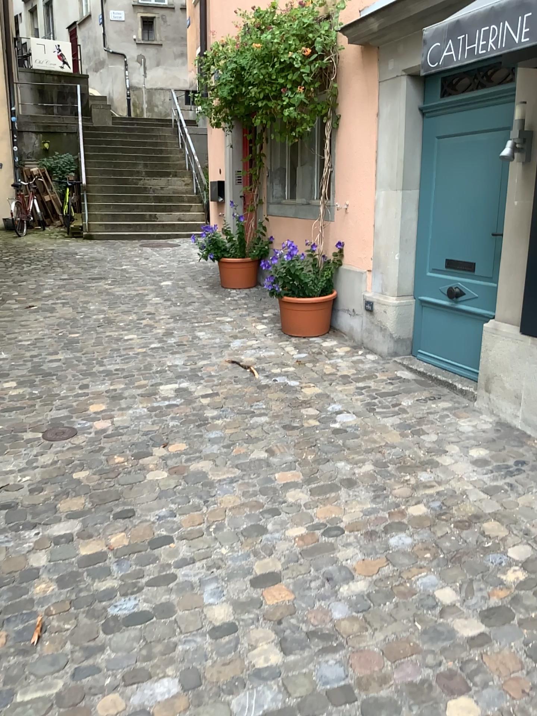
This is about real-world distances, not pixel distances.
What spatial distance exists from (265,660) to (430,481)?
4.39 ft

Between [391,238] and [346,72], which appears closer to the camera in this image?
[391,238]

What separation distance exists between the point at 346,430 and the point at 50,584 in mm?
1804

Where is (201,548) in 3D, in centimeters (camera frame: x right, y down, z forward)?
(-27, 82, 246)

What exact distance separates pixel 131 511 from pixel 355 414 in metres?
1.55

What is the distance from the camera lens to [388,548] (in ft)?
8.00

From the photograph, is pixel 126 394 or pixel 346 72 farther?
pixel 346 72

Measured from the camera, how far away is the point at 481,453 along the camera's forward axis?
3.18m

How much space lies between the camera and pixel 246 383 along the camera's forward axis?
4160 mm

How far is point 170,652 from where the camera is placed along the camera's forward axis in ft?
6.39

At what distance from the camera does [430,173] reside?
13.9ft

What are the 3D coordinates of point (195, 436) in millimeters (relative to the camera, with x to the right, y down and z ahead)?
(-408, 492, 3404)

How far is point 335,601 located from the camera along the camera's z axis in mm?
2154

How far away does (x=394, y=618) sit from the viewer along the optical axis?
2.07m

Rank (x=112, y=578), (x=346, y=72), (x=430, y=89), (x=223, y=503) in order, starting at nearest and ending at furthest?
(x=112, y=578), (x=223, y=503), (x=430, y=89), (x=346, y=72)

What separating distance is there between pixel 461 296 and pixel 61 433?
2.73 metres

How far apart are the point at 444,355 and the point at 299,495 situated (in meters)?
1.93

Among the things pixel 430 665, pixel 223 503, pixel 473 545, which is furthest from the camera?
pixel 223 503

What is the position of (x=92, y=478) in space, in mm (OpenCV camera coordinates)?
(-871, 637, 2967)

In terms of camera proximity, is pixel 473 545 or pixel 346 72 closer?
pixel 473 545

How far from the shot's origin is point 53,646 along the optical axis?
6.47ft

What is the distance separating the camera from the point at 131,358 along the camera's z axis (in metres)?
4.64

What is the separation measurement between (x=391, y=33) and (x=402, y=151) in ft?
2.61
